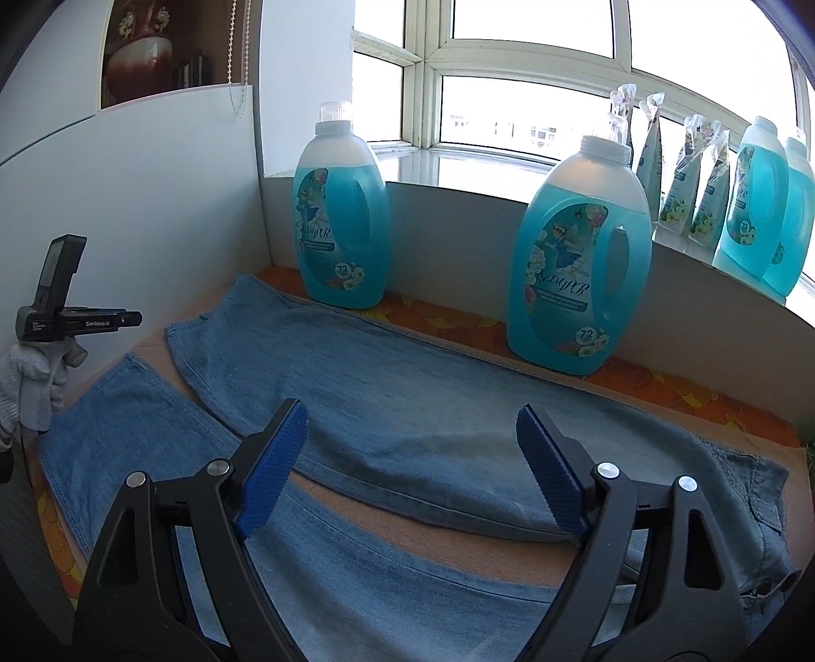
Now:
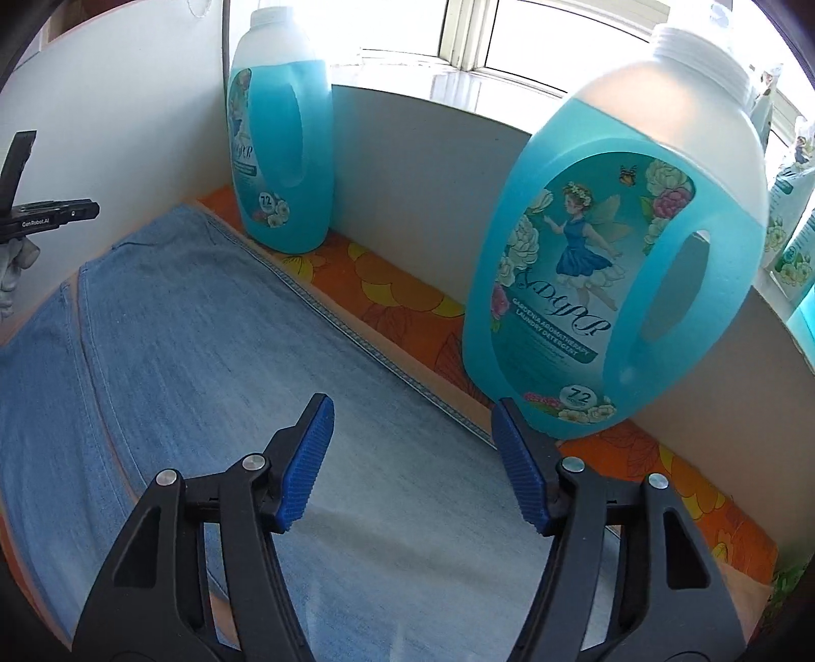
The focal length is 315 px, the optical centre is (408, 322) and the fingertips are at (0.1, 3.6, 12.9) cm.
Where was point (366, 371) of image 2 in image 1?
[459, 362]
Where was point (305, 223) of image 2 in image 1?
[372, 284]
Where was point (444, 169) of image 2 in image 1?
[471, 232]
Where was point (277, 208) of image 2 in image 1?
[353, 273]
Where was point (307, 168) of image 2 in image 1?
[375, 243]
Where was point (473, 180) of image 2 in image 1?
[492, 235]
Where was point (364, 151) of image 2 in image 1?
[411, 228]
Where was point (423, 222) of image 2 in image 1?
[460, 269]
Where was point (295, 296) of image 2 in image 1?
[388, 331]
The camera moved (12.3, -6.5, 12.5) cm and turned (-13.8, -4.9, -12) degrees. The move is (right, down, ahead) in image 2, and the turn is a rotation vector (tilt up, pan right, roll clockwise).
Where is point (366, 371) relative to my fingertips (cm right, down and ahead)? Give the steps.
Same point in image 1: (459, 362)
Lens distortion: small
Without the rotation = (459, 362) rotated by (13.8, 4.9, 12) degrees = (485, 299)
Shift in x = 485 - 366 = 119 px
Pixels from centre = 485 - 408 = 77 px
Depth = (focal length · move right - pixels from centre · move ahead) / shift = (315 · 12.3 - 77 · 12.5) / 119 = (3874.5 - 962.5) / 119 = 2912 / 119 = 24.5 cm
Right of the camera = (x - centre x) · depth / focal length = (366 - 408) · 24.5 / 315 = -3.3 cm
Down from the camera = (y - centre y) · depth / focal length = (371 - 322) · 24.5 / 315 = 3.8 cm
Offset = (right, down, depth) - fingertips = (-3.3, 3.8, 24.5) - (0.1, 3.6, 12.9) = (-3.4, 0.2, 11.6) cm
Between the fingers? no
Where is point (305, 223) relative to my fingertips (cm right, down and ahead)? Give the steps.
Same point in image 1: (372, 284)
Lens distortion: too large to triangulate
Estimated depth ≈ 31.5 cm
Right of the camera ≈ -11.1 cm
Down from the camera ≈ -10.7 cm
Offset = (right, down, depth) - fingertips = (-11.1, -10.7, 31.5) - (0.1, 3.6, 12.9) = (-11.2, -14.3, 18.6) cm
Between the fingers? no
